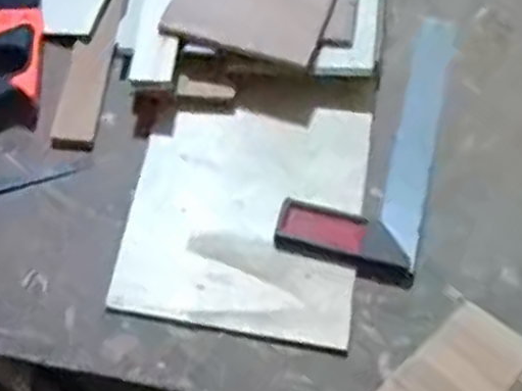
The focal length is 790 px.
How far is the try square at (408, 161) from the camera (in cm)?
76.5
